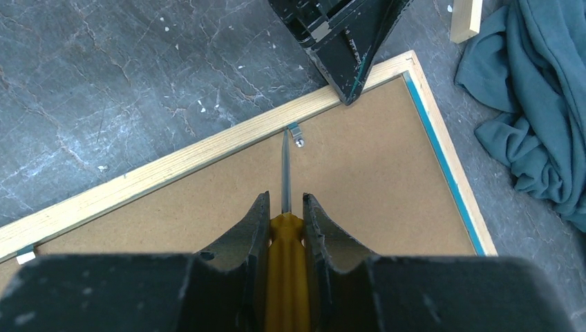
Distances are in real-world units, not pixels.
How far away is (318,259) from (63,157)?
7.28 inches

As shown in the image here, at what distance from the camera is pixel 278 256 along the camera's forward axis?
0.357 ft

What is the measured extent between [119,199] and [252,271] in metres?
0.14

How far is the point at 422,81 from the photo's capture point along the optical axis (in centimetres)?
25.7

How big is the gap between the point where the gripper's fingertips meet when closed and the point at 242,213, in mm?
70

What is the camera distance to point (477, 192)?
0.29 meters

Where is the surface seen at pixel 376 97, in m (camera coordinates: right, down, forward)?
(0.070, -0.058, 0.248)

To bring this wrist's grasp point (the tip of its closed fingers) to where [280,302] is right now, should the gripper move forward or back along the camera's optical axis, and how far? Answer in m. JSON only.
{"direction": "back", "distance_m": 0.054}

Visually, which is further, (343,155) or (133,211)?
(343,155)

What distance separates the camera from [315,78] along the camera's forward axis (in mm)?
241

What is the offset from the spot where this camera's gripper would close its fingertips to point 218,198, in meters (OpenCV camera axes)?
(-0.049, 0.005, 0.055)

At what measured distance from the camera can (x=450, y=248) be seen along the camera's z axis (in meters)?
0.26

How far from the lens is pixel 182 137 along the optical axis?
0.21 m

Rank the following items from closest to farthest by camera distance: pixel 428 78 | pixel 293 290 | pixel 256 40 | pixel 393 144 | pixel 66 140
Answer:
1. pixel 293 290
2. pixel 66 140
3. pixel 256 40
4. pixel 393 144
5. pixel 428 78

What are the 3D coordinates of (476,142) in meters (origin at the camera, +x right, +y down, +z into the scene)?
(0.185, -0.024, 0.296)

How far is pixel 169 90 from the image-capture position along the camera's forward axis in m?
0.20

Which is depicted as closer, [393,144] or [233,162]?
[233,162]

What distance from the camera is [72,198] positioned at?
6.71 inches

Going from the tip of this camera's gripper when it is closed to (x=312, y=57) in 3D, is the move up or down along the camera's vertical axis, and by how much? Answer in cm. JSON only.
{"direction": "up", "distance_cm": 7.9}

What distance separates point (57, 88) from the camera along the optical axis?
183mm

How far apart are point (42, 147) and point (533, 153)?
1.304ft

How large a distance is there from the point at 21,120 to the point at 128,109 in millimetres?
58

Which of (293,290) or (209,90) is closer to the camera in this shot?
(293,290)

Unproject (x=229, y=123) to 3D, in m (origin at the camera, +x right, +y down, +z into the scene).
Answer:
(-0.045, -0.032, 0.217)

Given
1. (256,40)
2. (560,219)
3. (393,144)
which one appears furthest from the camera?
(560,219)

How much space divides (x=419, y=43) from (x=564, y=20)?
12.7 cm

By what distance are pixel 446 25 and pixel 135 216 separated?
320 millimetres
